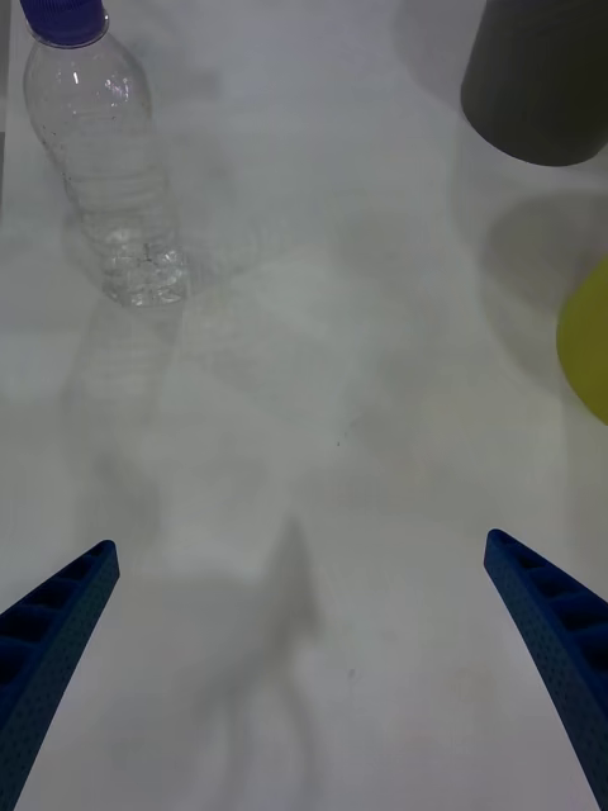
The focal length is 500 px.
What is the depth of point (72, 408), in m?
0.338
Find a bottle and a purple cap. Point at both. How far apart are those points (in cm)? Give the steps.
Bottle: at (91, 108), depth ~ 22.3 cm
Purple cap: at (69, 23), depth ~ 19.7 cm
Gap across the image ~ 1.8 cm
Depth gap = 22.3 - 19.7 = 2.6 cm
Total distance = sqrt(gap across the image**2 + depth gap**2) = sqrt(1.8**2 + 2.6**2) = 3.2 cm
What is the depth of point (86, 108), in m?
0.222
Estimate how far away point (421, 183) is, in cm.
45.0
